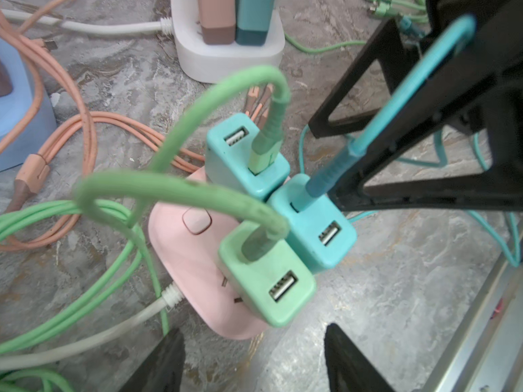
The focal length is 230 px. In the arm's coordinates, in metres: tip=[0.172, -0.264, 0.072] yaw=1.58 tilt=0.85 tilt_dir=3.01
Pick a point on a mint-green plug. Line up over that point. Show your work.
Mint-green plug: at (265, 276)
Spot straight below the gripper: (237, 324)
Offset right in the picture ~ 0.003 m
Offset up in the picture ~ 0.022 m
Picture right, in the arm's axes = (cos(yaw), sin(yaw)) = (cos(1.58), sin(1.58)) = (-0.009, 1.000)
Picture up, in the arm's axes = (-sin(yaw), cos(yaw)) = (-1.000, -0.009)
Move = offset right * picture right + offset up * picture up = 0.003 * (-0.009, 1.000) + 0.022 * (-1.000, -0.009) = (-0.022, 0.003) m
Goal = tip + move = (0.172, -0.264) + (-0.022, 0.003) = (0.150, -0.261) m
Length of the move = sqrt((-0.022)**2 + 0.003**2) = 0.022 m
Lined up to begin with (within 0.02 m)? 0.022 >= 0.02, so no
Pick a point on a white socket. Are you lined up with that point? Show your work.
White socket: at (227, 52)
Spot straight below the gripper: (237, 324)
Offset right in the picture ~ -0.015 m
Offset up in the picture ~ 0.193 m
Picture right, in the arm's axes = (cos(yaw), sin(yaw)) = (cos(1.58), sin(1.58)) = (-0.009, 1.000)
Picture up, in the arm's axes = (-sin(yaw), cos(yaw)) = (-1.000, -0.009)
Move = offset right * picture right + offset up * picture up = -0.015 * (-0.009, 1.000) + 0.193 * (-1.000, -0.009) = (-0.193, -0.017) m
Goal = tip + move = (0.172, -0.264) + (-0.193, -0.017) = (-0.021, -0.281) m
Length of the move = sqrt((-0.193)**2 + (-0.017)**2) = 0.194 m
Lined up (within 0.02 m)? 0.194 >= 0.02, so no
